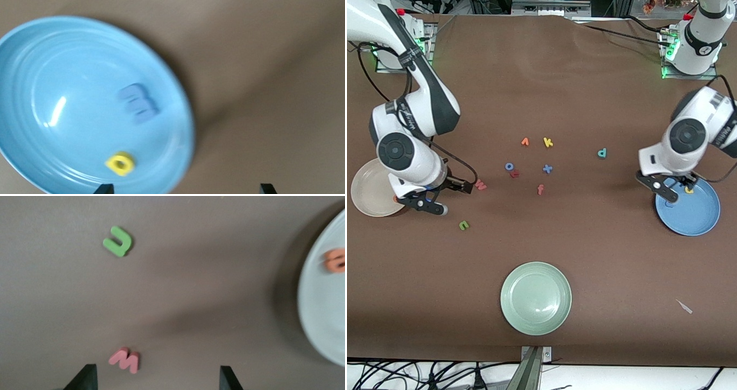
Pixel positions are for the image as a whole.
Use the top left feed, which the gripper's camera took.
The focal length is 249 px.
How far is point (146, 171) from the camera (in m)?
0.258
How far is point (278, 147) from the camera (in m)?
0.245
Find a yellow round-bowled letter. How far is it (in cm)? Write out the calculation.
Position in the image: (120, 163)
Edge pixels: (113, 155), (130, 172)
Size in pixels = sqrt((130 - 113)^2 + (172 - 155)^2) = 24 px
Real size ≈ 2.4 cm
Depth = focal length * real size / size in pixels = 249 * 2.4 / 24 = 24.9 cm
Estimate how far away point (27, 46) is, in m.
0.216
